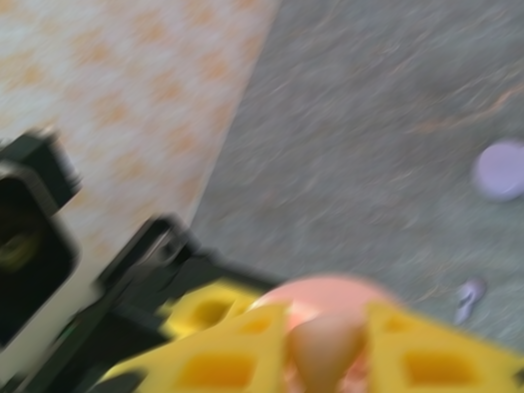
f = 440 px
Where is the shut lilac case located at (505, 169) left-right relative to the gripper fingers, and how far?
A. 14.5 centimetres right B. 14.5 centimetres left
A
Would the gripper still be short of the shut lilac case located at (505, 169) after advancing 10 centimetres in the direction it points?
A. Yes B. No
A
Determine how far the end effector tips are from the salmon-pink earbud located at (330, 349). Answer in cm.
1.1 centimetres
